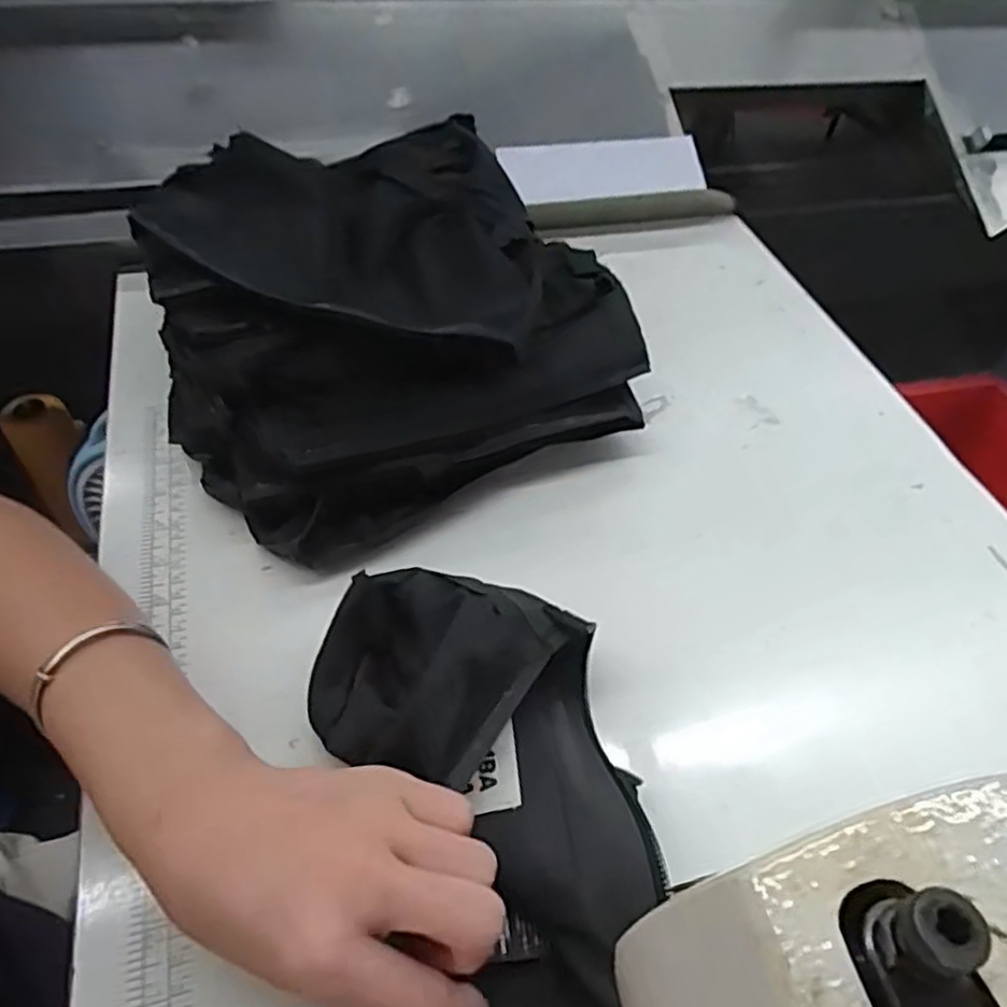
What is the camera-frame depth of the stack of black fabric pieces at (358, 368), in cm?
45.3
